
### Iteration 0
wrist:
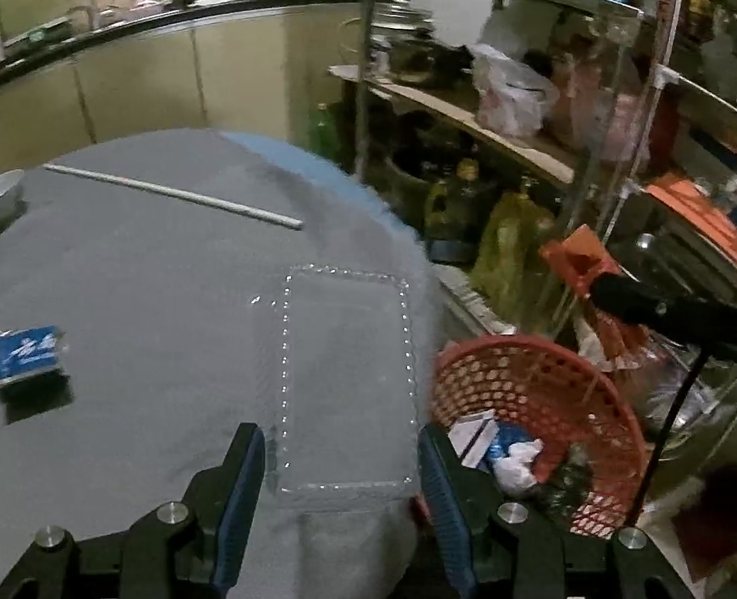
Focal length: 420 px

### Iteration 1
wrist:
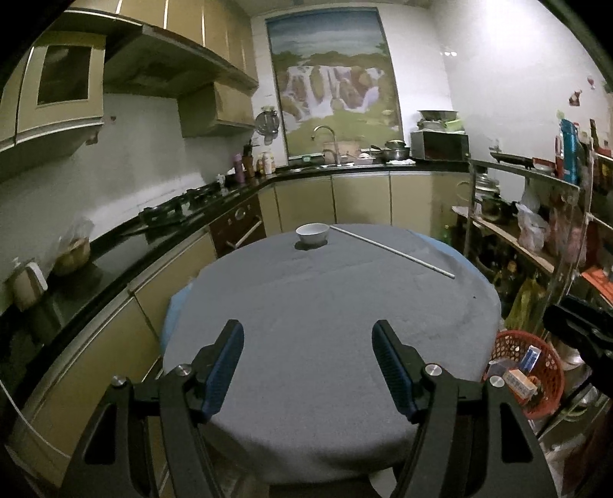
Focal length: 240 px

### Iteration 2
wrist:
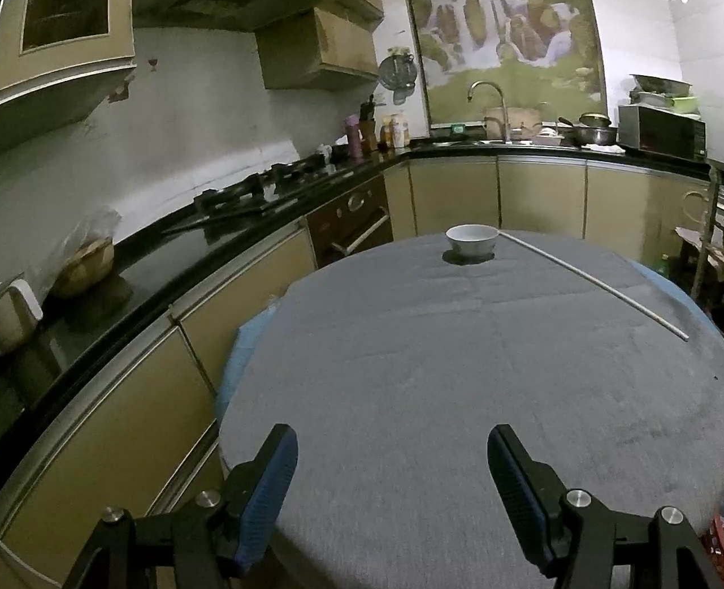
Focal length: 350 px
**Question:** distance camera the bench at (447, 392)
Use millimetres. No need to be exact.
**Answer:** 406

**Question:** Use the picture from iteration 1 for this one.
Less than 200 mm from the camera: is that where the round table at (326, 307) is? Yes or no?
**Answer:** no

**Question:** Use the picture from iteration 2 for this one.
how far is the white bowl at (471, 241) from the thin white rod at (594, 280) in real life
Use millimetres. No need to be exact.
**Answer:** 269

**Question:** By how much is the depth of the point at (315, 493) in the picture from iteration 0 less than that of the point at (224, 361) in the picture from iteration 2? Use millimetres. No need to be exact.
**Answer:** 486

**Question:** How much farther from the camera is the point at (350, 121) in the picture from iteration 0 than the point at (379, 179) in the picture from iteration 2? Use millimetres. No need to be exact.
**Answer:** 312

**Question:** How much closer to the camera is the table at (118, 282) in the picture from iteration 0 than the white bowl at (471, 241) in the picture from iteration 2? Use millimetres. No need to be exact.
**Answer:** 330

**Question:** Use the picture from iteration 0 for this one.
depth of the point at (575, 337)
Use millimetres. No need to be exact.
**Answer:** 768

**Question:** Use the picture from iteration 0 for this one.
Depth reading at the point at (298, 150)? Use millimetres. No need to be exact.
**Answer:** 580

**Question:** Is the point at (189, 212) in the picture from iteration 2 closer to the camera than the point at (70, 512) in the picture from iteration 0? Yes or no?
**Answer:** no

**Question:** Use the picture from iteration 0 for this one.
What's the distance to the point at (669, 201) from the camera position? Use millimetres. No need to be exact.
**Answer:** 486

